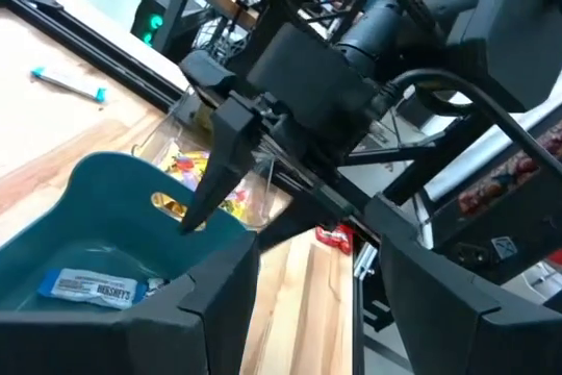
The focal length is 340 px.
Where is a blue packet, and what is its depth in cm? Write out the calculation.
Location: (78, 285)
Endpoints: (90, 302), (95, 272)
Span in pixels = √((95 - 90)² + (302 - 272)²) = 30 px
True span ≈ 2.9 cm
Depth = focal length × true span / span in pixels = 340 × 2.9 / 30 = 32.9 cm
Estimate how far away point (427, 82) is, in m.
0.187
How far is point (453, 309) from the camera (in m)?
0.067
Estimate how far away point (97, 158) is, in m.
0.300
